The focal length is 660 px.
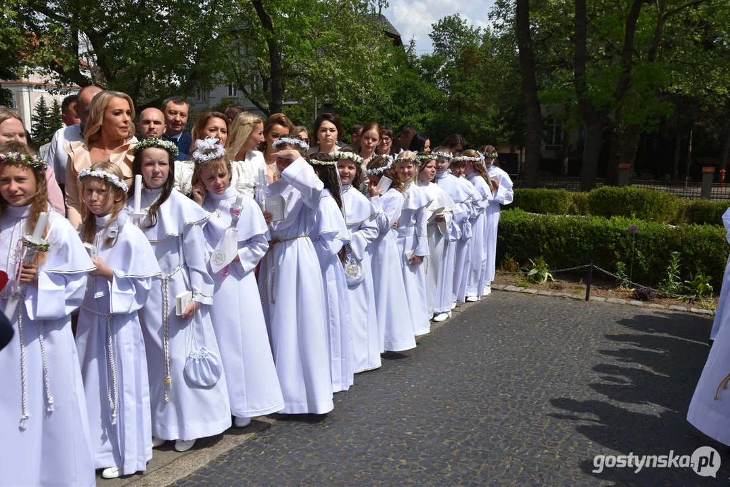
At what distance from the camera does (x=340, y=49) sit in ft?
93.2

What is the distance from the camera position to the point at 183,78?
1997 centimetres

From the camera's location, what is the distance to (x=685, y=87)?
23828 mm

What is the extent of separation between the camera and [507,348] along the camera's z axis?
6777mm

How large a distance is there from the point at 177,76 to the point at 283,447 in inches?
689

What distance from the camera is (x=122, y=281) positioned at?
12.0 ft

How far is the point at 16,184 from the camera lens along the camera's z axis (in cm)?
330

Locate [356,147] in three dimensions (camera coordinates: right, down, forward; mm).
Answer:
(-84, -992, 6812)

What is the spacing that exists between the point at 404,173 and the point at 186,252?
299 centimetres

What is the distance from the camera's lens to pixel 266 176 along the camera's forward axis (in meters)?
5.12

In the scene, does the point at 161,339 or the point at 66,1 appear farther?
the point at 66,1

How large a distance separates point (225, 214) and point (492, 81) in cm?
3889

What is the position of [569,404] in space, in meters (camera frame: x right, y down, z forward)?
(1.63, 1.28, 5.21)

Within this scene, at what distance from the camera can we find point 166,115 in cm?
590

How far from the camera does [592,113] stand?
20.4 metres

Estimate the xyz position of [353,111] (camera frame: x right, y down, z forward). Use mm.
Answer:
(-548, -6270, 31312)

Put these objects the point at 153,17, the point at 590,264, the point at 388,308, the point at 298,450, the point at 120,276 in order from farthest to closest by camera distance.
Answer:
the point at 153,17 > the point at 590,264 > the point at 388,308 > the point at 298,450 > the point at 120,276

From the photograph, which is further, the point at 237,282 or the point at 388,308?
the point at 388,308

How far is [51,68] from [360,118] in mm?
14623

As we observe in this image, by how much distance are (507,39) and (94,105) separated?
3046 centimetres

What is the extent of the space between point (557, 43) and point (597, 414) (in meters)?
27.5

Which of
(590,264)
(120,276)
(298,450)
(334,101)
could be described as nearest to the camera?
(120,276)

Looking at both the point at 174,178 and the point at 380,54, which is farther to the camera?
the point at 380,54
